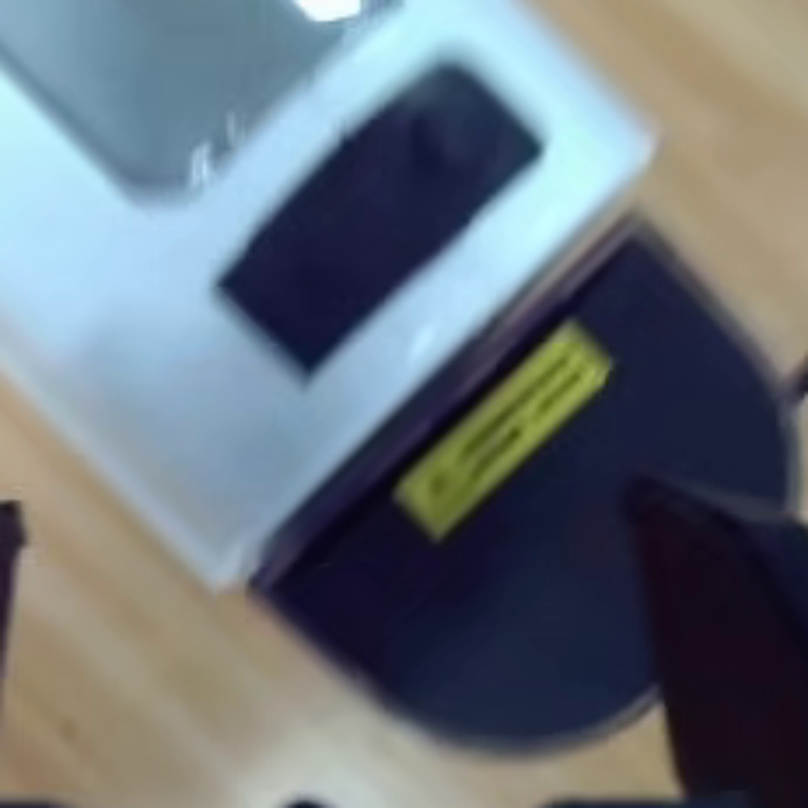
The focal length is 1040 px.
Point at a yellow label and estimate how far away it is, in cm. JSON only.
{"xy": [505, 431], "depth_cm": 19.3}
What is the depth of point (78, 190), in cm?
14.6
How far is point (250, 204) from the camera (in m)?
0.14
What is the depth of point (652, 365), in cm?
19.6
